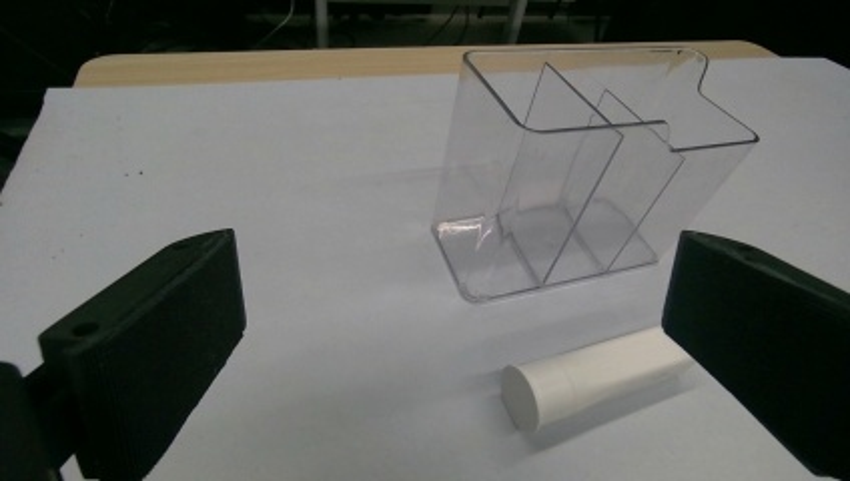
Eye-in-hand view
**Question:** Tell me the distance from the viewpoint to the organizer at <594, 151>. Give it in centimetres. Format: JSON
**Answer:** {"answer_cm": 16.9}

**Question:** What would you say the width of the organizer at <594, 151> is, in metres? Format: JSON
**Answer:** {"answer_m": 0.137}

